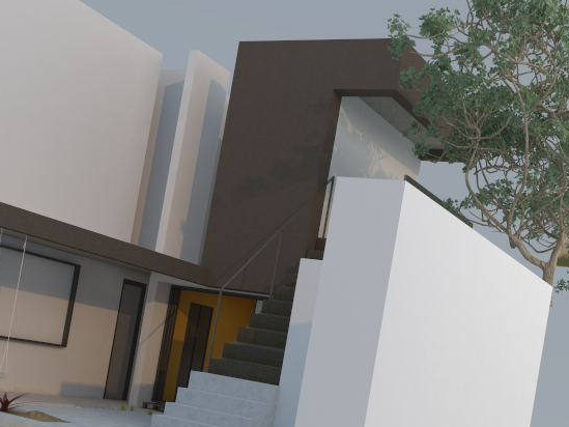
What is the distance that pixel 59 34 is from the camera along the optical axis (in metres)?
13.8

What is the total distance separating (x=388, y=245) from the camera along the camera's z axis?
5.78 meters

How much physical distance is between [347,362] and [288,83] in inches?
342

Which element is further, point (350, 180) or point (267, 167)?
point (267, 167)

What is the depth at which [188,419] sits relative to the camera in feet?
33.8

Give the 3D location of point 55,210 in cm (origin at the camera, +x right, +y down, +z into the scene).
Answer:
(-339, -2, 1383)

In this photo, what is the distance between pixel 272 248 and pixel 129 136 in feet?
11.1

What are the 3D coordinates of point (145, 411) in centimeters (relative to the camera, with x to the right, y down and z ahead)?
(-210, 298, 1361)

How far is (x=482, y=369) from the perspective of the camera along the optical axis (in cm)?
756

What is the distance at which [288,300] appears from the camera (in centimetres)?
1227

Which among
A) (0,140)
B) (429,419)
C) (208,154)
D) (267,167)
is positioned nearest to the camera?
(429,419)

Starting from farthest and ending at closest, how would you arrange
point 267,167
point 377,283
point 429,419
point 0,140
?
point 267,167
point 0,140
point 429,419
point 377,283

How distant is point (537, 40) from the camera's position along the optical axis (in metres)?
10.00

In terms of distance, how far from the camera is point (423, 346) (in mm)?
6328

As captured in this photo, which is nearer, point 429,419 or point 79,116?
point 429,419

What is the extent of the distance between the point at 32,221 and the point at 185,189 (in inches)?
181

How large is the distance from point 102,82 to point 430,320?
9438 millimetres

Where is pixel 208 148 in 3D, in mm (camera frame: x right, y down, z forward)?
(-1259, -1058, 15695)

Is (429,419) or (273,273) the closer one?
(429,419)

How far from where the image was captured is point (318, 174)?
1335cm

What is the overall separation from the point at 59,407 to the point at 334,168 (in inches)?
209

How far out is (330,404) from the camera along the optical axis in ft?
18.7

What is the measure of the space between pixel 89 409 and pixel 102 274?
3541mm
